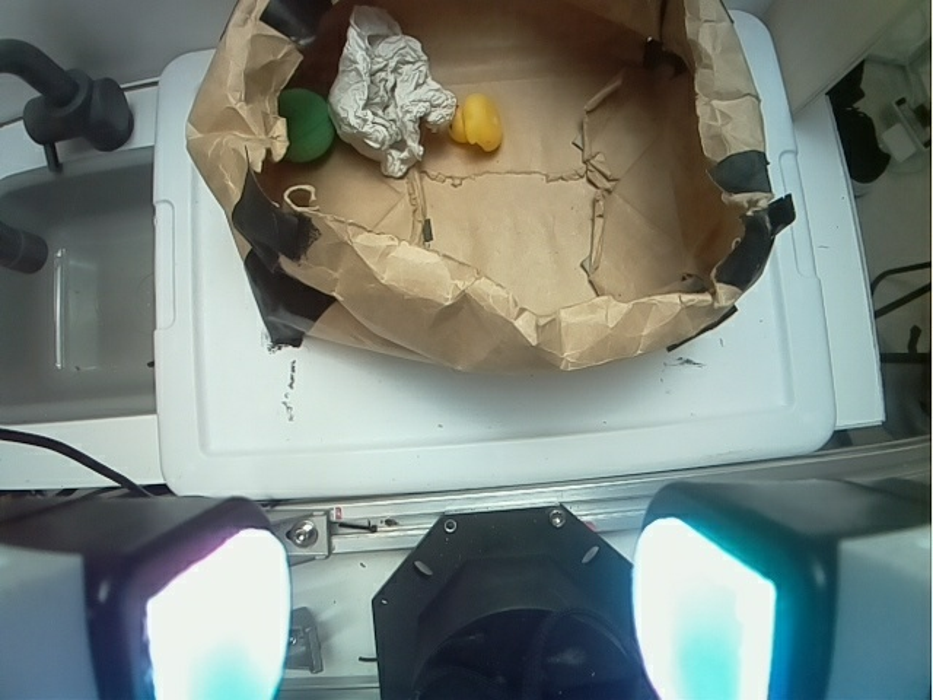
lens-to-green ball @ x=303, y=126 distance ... 280 mm
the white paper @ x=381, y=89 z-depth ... 270 mm
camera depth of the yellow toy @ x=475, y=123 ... 284 mm
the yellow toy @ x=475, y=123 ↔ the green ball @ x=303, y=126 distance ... 102 mm
